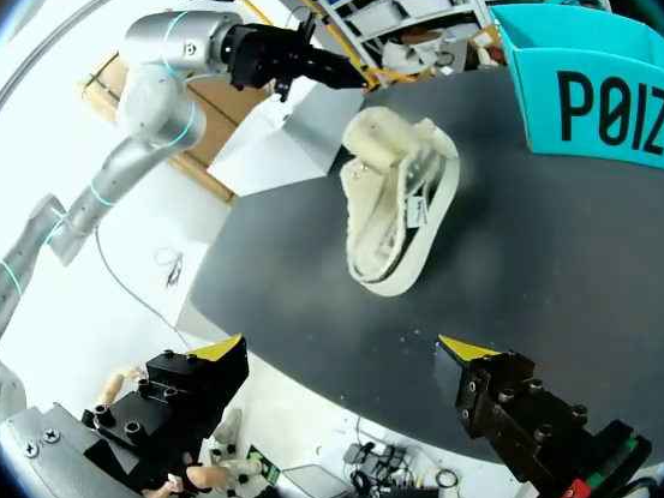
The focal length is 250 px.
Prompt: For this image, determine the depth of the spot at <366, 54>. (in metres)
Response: approx. 1.90 meters

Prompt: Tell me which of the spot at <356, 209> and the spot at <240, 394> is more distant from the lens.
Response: the spot at <240, 394>

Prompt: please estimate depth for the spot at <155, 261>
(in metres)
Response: approx. 1.24 meters

